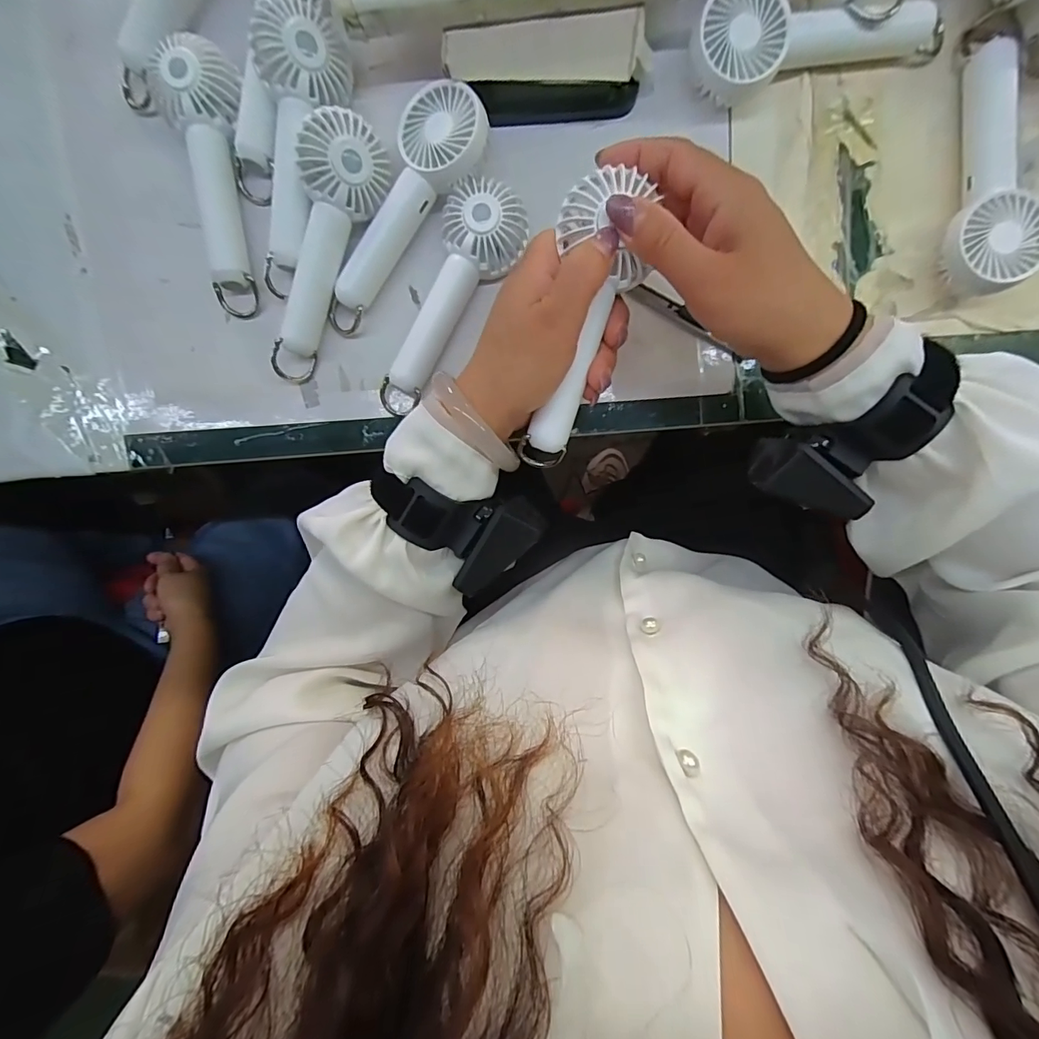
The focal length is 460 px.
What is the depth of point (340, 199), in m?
0.283
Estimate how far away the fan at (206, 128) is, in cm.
30.9
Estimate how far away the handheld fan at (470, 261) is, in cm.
31.8
